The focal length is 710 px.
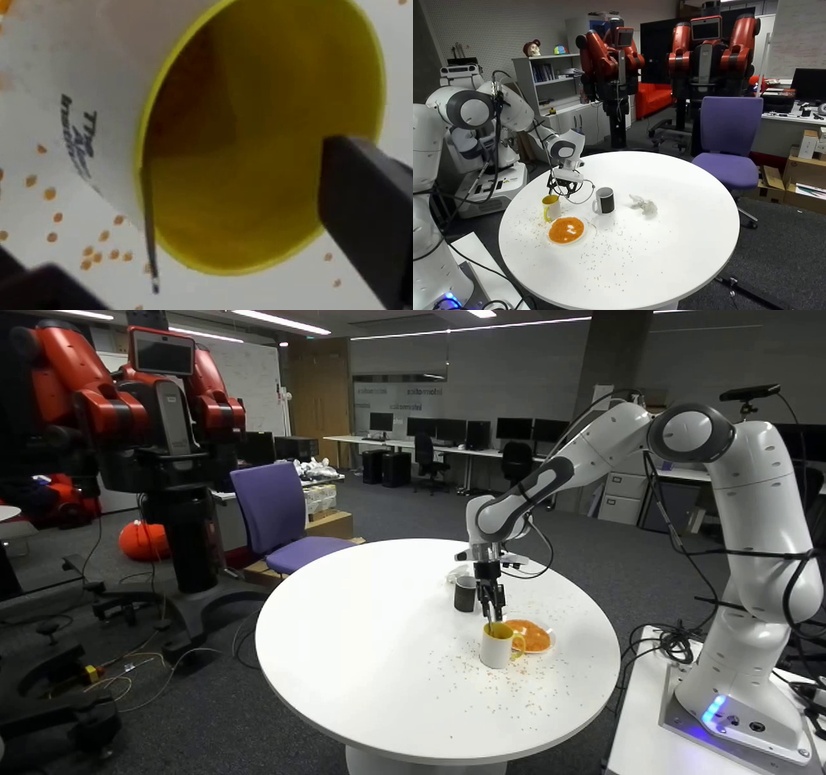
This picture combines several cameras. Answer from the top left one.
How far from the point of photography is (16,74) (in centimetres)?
23.4

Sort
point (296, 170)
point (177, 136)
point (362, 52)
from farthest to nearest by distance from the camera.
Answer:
point (177, 136) → point (296, 170) → point (362, 52)

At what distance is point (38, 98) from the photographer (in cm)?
21.9

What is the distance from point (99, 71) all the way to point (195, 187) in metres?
0.067

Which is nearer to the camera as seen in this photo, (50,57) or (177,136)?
(50,57)

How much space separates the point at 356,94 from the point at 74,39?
80 millimetres

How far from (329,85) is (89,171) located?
0.074m

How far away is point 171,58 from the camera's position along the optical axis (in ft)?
0.545

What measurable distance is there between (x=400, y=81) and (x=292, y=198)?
176 mm

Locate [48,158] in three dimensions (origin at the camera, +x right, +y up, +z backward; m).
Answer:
(-0.060, -0.002, -0.267)

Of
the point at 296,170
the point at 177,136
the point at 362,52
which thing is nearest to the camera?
the point at 362,52

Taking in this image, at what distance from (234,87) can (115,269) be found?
10.8cm

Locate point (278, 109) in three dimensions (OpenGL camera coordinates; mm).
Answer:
(21, 15, -233)

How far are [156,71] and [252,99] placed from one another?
0.254 feet

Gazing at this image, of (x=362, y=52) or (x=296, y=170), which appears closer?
(x=362, y=52)

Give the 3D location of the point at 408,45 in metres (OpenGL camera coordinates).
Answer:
(0.093, 0.054, -0.371)

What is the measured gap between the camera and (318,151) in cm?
22.2

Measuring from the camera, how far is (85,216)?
288 millimetres

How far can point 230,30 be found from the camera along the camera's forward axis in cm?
23.8

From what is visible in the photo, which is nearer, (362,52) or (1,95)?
(362,52)

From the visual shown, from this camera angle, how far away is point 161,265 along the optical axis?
324 mm

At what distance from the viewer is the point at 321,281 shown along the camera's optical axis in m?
0.396

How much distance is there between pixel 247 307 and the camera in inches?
14.53
